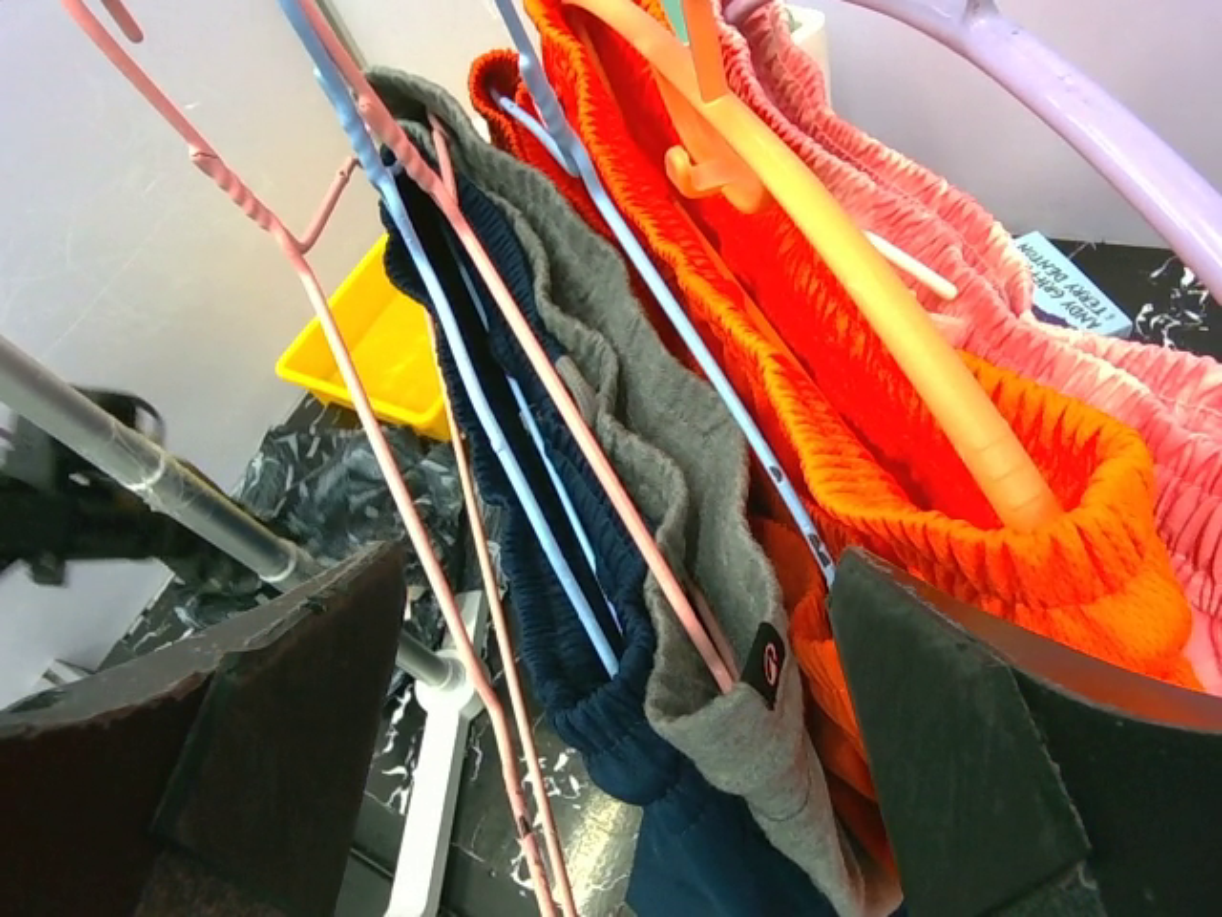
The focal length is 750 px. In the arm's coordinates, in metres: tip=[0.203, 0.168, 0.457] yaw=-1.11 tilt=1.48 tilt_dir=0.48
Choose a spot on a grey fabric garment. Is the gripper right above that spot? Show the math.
Grey fabric garment: pixel (753, 749)
Spot straight below the gripper: (672, 655)
Offset right in the picture ≈ 0.018 m
Offset up in the picture ≈ -0.025 m
Picture right, in the arm's axes = (cos(yaw), sin(yaw)) = (cos(-1.11), sin(-1.11)) = (0.445, -0.896)
Picture up, in the arm's axes = (-sin(yaw), cos(yaw)) = (0.896, 0.445)
Move = offset right * picture right + offset up * picture up = 0.018 * (0.445, -0.896) + (-0.025) * (0.896, 0.445) = (-0.014, -0.027) m
Goal = tip + move = (0.203, 0.168) + (-0.014, -0.027) = (0.189, 0.141) m
Length of the move = sqrt((-0.014)^2 + (-0.027)^2) = 0.030 m
Lined up (within 0.02 m)? 0.030 >= 0.02, so no
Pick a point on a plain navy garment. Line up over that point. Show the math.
Plain navy garment: pixel (707, 860)
Spot straight below the gripper: (672, 655)
Offset right in the picture ≈ 0.000 m
Offset up in the picture ≈ -0.045 m
Picture right, in the arm's axes = (cos(yaw), sin(yaw)) = (cos(-1.11), sin(-1.11)) = (0.445, -0.896)
Picture up, in the arm's axes = (-sin(yaw), cos(yaw)) = (0.896, 0.445)
Move = offset right * picture right + offset up * picture up = 0.000 * (0.445, -0.896) + (-0.045) * (0.896, 0.445) = (-0.040, -0.020) m
Goal = tip + move = (0.203, 0.168) + (-0.040, -0.020) = (0.163, 0.148) m
Length of the move = sqrt((-0.040)^2 + (-0.020)^2) = 0.045 m
Lined up to begin with (within 0.02 m)? 0.045 >= 0.02, so no
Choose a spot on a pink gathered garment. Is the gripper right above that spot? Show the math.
Pink gathered garment: pixel (1165, 392)
Spot straight below the gripper: (672, 655)
Offset right in the picture ≈ 0.134 m
Offset up in the picture ≈ 0.054 m
Picture right, in the arm's axes = (cos(yaw), sin(yaw)) = (cos(-1.11), sin(-1.11)) = (0.445, -0.896)
Picture up, in the arm's axes = (-sin(yaw), cos(yaw)) = (0.896, 0.445)
Move = offset right * picture right + offset up * picture up = 0.134 * (0.445, -0.896) + 0.054 * (0.896, 0.445) = (0.108, -0.096) m
Goal = tip + move = (0.203, 0.168) + (0.108, -0.096) = (0.311, 0.072) m
Length of the move = sqrt(0.108^2 + (-0.096)^2) = 0.144 m
Lined up (within 0.02 m)? 0.144 >= 0.02, so no
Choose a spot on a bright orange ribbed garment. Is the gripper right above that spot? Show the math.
Bright orange ribbed garment: pixel (1089, 581)
Spot straight below the gripper: (672, 655)
Offset right in the picture ≈ 0.082 m
Offset up in the picture ≈ -0.017 m (measured in the arm's xy plane; from this camera angle, the point appears above the landing spot)
Picture right, in the arm's axes = (cos(yaw), sin(yaw)) = (cos(-1.11), sin(-1.11)) = (0.445, -0.896)
Picture up, in the arm's axes = (-sin(yaw), cos(yaw)) = (0.896, 0.445)
Move = offset right * picture right + offset up * picture up = 0.082 * (0.445, -0.896) + (-0.017) * (0.896, 0.445) = (0.021, -0.081) m
Goal = tip + move = (0.203, 0.168) + (0.021, -0.081) = (0.224, 0.087) m
Length of the move = sqrt(0.021^2 + (-0.081)^2) = 0.084 m
Lined up (within 0.02 m)? 0.084 >= 0.02, so no
